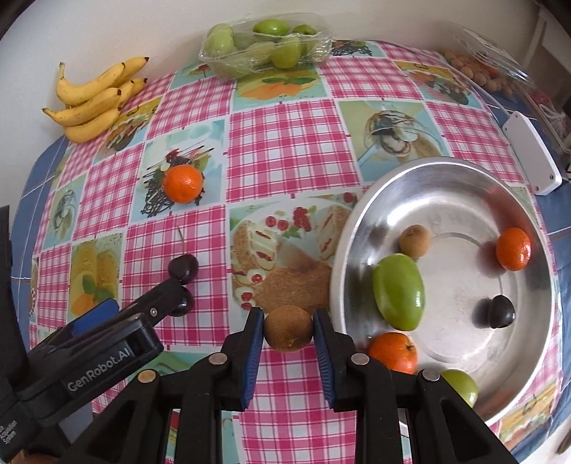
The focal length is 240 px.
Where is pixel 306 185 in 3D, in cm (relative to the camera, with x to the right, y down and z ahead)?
(1.9, -4.3, 21.2)

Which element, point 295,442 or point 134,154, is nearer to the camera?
point 295,442

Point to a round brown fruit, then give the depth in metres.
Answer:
(288, 328), 0.110 metres

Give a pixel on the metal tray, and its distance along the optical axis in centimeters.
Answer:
(455, 173), 17.1 centimeters

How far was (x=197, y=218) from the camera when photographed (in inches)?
8.44

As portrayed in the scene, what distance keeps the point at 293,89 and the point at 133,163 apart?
0.226 meters

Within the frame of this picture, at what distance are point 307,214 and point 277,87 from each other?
187 mm

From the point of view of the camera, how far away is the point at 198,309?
0.604ft

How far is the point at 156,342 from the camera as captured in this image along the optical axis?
9.1 centimetres

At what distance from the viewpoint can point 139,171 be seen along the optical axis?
0.827 feet

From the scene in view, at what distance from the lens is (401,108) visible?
0.771 feet

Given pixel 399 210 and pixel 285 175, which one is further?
pixel 285 175

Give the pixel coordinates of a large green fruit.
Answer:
(399,291)

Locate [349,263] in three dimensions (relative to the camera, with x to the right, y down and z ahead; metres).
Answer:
(0.044, 0.021, 0.156)

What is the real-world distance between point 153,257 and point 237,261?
0.091m

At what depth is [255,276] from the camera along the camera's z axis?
0.189m

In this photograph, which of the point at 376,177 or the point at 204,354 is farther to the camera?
the point at 376,177

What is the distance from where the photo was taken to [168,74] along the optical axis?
346 mm

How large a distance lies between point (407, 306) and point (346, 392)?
9.7cm

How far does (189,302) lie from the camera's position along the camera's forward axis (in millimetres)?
177
